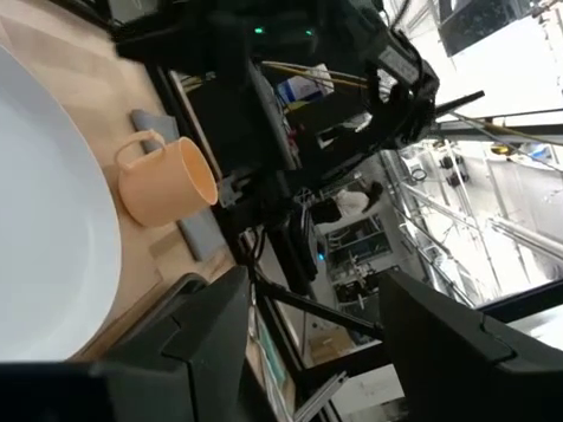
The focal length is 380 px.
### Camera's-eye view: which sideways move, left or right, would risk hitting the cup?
Left.

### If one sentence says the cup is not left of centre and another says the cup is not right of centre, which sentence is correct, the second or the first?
The second.

